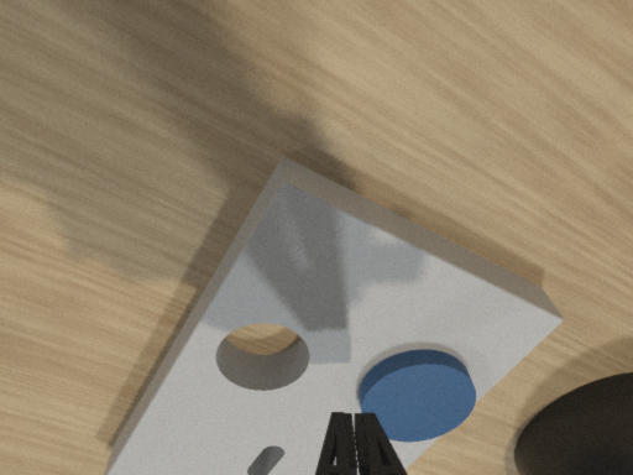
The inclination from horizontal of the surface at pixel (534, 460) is 90 degrees.
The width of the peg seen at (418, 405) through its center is 4.2 cm.
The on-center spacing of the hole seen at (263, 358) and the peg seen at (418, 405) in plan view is 5.9 cm.
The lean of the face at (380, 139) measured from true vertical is 90 degrees.
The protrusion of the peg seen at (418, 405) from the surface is 0.7 cm.
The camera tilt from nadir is 32 degrees.
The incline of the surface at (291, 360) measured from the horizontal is 90 degrees.
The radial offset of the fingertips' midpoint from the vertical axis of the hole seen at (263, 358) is 2.8 cm.
